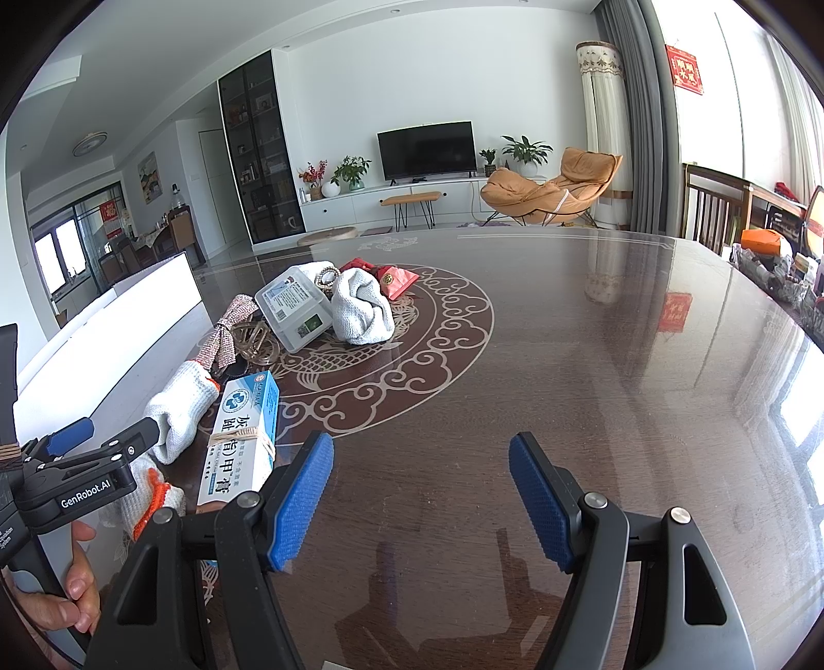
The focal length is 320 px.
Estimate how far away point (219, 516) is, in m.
0.062
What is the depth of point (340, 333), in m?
0.266
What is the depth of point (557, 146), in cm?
225.6
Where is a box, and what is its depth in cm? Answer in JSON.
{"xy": [238, 464], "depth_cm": 15.4}
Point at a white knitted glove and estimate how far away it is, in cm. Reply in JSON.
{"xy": [361, 313], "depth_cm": 25.6}
